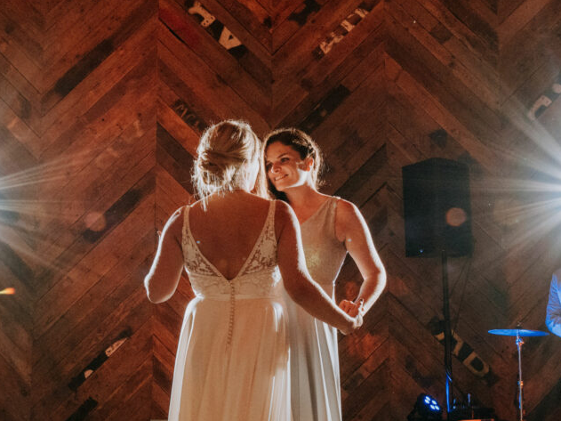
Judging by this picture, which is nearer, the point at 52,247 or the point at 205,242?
the point at 205,242

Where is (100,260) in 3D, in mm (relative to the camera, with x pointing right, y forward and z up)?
(-1380, 6445, -384)

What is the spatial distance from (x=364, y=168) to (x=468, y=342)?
1.54m

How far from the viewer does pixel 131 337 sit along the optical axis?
6340mm

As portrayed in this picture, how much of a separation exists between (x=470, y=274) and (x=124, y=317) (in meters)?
2.65

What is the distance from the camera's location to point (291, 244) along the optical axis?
2.77 m

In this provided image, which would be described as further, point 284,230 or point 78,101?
point 78,101

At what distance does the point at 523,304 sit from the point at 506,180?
0.96 m

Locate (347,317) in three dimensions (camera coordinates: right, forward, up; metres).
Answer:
(0.22, 2.80, -0.36)

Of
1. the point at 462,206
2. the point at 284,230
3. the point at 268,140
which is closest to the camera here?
the point at 284,230

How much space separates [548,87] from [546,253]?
129cm

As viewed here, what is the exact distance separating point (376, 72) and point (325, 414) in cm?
414

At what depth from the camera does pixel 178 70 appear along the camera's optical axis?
668 cm

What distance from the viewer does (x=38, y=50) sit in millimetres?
6717

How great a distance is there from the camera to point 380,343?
20.5ft

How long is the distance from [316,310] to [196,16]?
4.45 meters

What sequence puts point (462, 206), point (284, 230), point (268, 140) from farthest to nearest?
1. point (462, 206)
2. point (268, 140)
3. point (284, 230)

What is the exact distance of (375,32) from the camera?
668 centimetres

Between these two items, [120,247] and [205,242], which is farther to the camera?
[120,247]

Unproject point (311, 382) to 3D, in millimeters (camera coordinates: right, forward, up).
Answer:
(110, 2944, -606)

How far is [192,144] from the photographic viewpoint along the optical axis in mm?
6602

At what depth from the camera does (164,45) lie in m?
6.71

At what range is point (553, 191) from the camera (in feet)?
21.2
